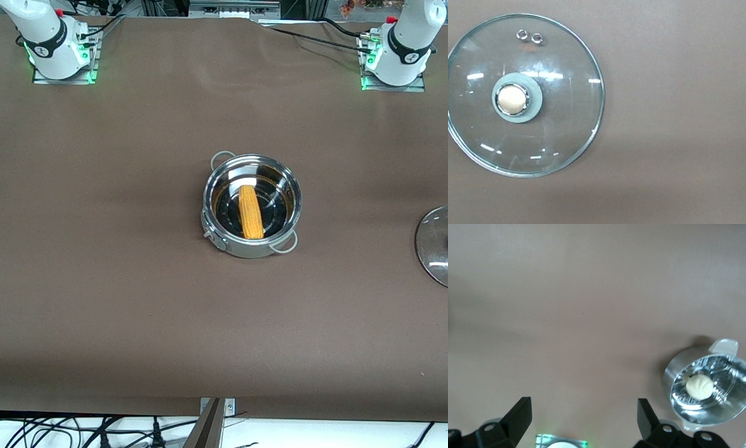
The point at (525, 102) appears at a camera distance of 508 mm.
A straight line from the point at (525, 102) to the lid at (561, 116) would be 71 mm long.
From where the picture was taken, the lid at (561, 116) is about 562 mm away.
